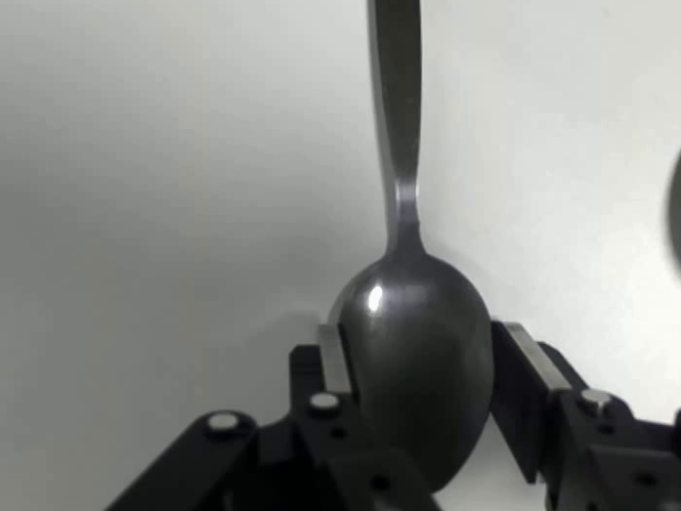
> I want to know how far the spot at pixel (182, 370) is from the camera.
about 18.7 cm
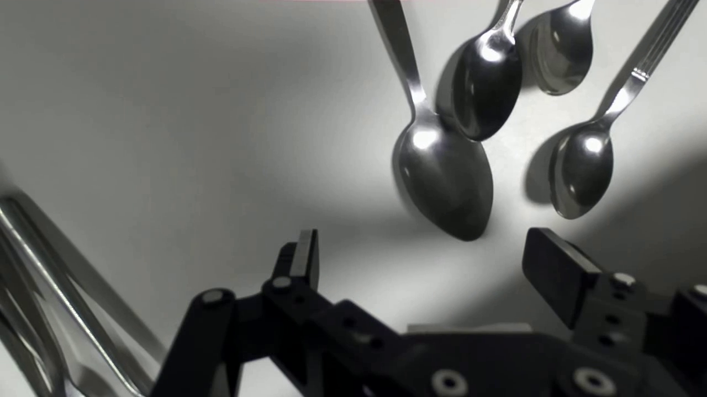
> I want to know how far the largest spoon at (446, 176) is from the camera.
about 18.0 cm
